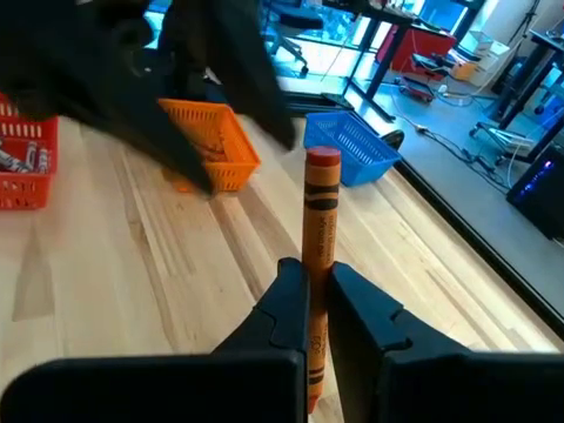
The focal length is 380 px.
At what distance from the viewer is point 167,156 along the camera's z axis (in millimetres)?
104

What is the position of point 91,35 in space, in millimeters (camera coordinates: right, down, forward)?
(-50, -46, 100)

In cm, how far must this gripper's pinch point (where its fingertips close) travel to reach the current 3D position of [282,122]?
4.7

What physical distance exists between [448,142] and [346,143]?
2995mm

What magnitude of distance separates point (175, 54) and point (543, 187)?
9.700ft

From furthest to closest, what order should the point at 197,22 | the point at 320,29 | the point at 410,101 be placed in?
the point at 410,101
the point at 320,29
the point at 197,22

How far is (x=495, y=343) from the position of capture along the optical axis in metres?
0.474

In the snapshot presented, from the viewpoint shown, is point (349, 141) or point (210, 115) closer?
point (210, 115)

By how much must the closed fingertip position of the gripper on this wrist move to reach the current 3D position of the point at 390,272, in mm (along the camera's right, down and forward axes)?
(135, 64, 405)

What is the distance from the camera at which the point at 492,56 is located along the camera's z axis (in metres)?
4.569

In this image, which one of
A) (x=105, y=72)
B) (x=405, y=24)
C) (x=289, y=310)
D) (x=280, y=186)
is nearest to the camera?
(x=289, y=310)

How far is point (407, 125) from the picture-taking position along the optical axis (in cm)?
339.0

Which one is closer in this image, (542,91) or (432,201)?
(432,201)

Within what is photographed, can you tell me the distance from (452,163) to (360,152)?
8.929 ft

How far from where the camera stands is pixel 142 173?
0.503 m

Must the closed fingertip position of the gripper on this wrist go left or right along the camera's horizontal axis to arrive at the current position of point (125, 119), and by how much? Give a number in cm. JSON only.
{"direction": "left", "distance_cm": 5.4}

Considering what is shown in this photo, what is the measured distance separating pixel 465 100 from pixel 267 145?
458.8 centimetres

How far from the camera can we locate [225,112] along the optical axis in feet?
1.932

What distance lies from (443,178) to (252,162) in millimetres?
2655

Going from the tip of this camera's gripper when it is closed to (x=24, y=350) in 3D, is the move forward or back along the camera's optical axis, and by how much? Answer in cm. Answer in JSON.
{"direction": "forward", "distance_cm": 19.2}

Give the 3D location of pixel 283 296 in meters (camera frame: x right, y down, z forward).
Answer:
(0.000, 0.018, 0.079)

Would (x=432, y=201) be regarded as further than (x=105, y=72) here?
Yes

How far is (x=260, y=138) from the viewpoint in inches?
26.32

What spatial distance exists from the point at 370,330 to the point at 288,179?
54.0 centimetres

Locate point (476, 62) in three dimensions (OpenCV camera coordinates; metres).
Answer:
(2.396, -1.832, 4.610)

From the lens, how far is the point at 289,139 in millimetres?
116

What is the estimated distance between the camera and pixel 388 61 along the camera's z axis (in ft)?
11.192
